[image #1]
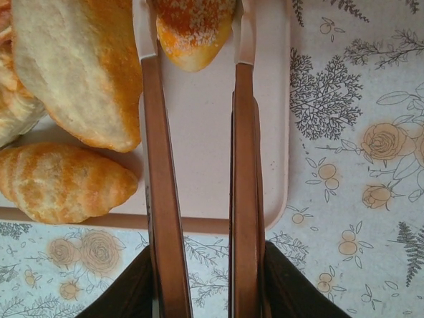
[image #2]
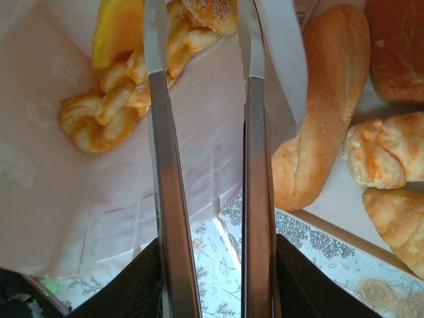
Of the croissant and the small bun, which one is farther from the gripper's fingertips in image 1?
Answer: the croissant
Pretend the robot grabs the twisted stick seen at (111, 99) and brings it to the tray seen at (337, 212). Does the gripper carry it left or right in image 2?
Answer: right
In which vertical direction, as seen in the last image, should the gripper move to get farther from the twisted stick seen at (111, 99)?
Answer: down
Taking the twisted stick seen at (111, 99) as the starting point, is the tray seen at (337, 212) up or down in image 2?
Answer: down
